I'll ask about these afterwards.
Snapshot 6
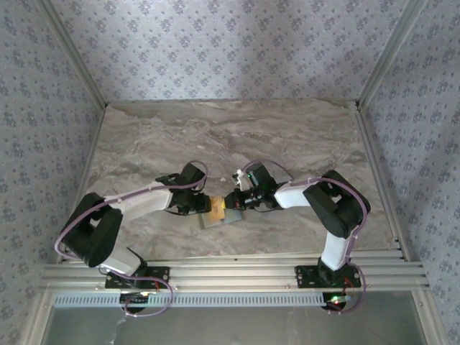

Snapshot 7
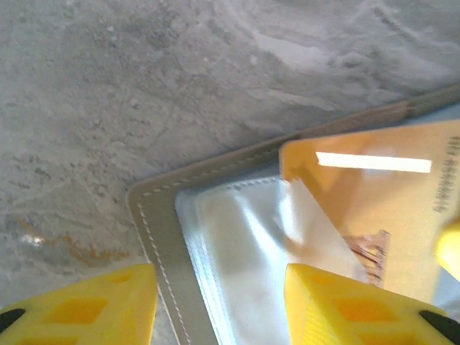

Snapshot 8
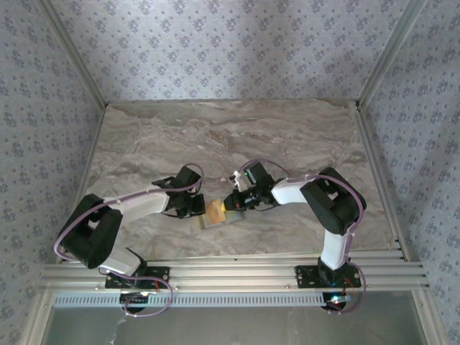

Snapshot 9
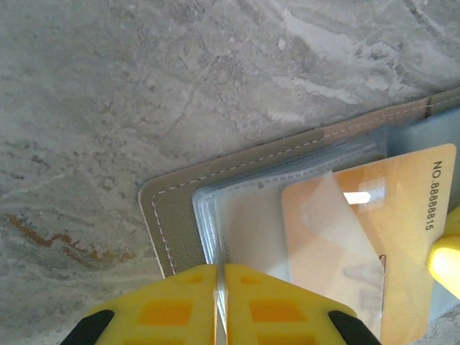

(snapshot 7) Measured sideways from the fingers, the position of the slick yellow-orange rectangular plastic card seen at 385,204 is 2.0 in right.
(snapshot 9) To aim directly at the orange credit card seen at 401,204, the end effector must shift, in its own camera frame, up.
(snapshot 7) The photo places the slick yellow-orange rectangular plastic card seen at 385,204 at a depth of 3.6 in.
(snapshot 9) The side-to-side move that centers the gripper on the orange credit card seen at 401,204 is 2.2 in right.
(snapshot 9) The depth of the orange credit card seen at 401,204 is 3.7 in.
